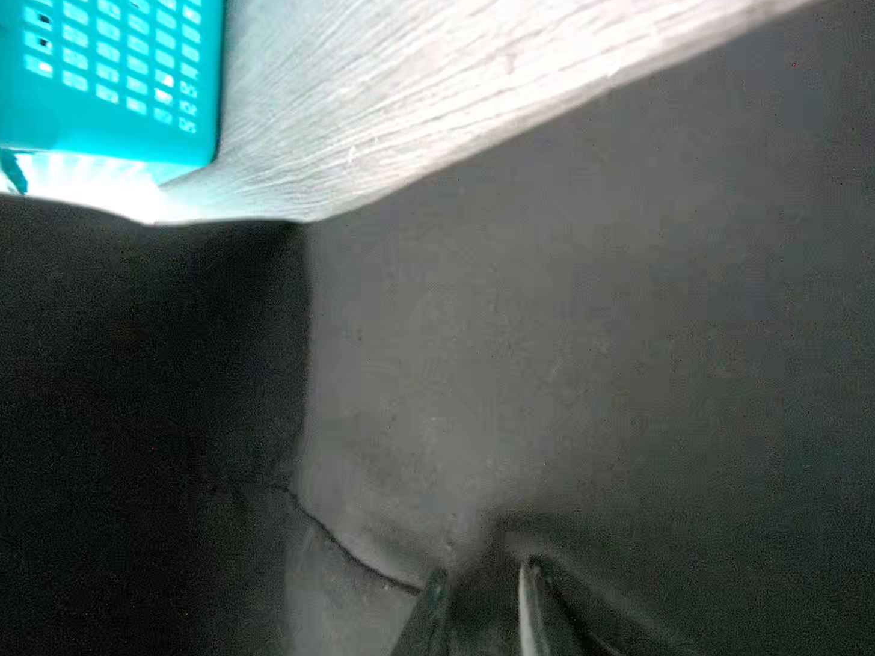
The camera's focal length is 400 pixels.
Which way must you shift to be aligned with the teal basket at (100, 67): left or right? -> Left for the teal basket at (100, 67).
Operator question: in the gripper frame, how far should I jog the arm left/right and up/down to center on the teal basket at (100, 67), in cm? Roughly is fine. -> The gripper should go 22 centimeters to the left and 12 centimeters up.
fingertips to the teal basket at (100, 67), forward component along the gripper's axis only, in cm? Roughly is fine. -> That'd be 21 centimeters.
